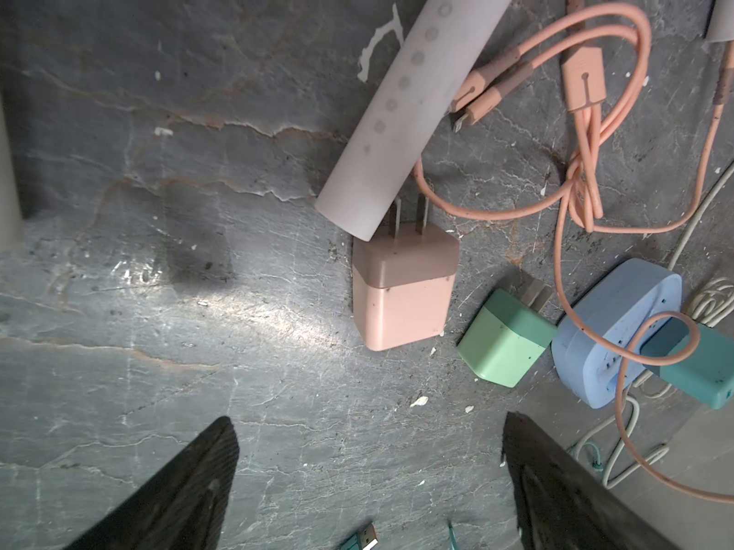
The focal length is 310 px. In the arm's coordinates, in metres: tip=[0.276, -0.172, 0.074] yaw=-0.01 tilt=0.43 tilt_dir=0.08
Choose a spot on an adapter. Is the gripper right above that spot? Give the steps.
Adapter: at (405, 264)
Spot straight below the gripper: (317, 323)
Error right in the image: about 0.030 m
Error up in the image: about 0.035 m
Image right, in the arm's axes = (cos(yaw), sin(yaw)) = (cos(-0.01), sin(-0.01)) = (1.000, -0.010)
Image up, in the arm's axes = (-sin(yaw), cos(yaw)) = (0.010, 1.000)
Move = error right * image right + error up * image up = 0.030 * (1.000, -0.010) + 0.035 * (0.010, 1.000) = (0.030, 0.035) m
Goal = tip + move = (0.276, -0.172) + (0.030, 0.035) = (0.306, -0.137) m
Length of the move = sqrt(0.030^2 + 0.035^2) = 0.046 m
Lined up (within 0.02 m)? 0.046 >= 0.02, so no
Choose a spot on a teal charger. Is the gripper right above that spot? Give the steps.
Teal charger: at (710, 375)
Spot straight below the gripper: (317, 323)
Error right in the image: about 0.238 m
Error up in the image: about -0.062 m
Image right, in the arm's axes = (cos(yaw), sin(yaw)) = (cos(-0.01), sin(-0.01)) = (1.000, -0.010)
Image up, in the arm's axes = (-sin(yaw), cos(yaw)) = (0.010, 1.000)
Move = error right * image right + error up * image up = 0.238 * (1.000, -0.010) + (-0.062) * (0.010, 1.000) = (0.237, -0.064) m
Goal = tip + move = (0.276, -0.172) + (0.237, -0.064) = (0.513, -0.236) m
Length of the move = sqrt(0.237^2 + (-0.064)^2) = 0.245 m
Lined up (within 0.02 m)? 0.245 >= 0.02, so no
